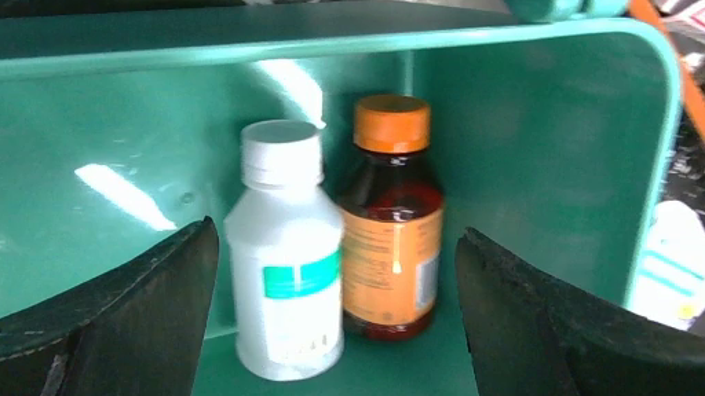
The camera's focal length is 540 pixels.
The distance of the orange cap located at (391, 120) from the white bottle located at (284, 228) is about 6 centimetres.
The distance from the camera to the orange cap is 20 centimetres.
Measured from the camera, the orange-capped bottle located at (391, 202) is 21 centimetres away.
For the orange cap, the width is 3 centimetres.
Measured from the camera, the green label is 20 centimetres away.
